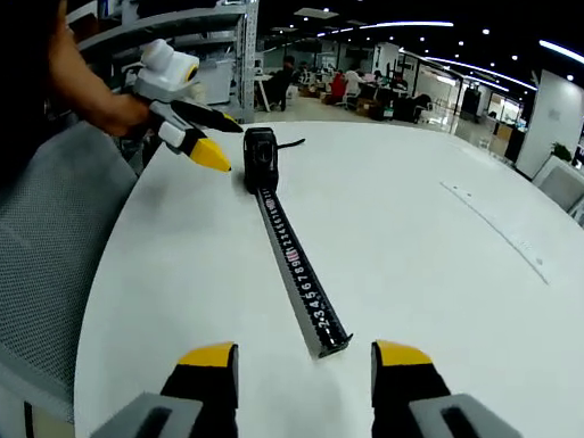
the case @ (x=261, y=158) z distance from camera	12.6 in
the spot at pixel (x=189, y=279) distance to camera	8.6 in
the spot at pixel (x=288, y=432) depth (from camera)	4.4 in
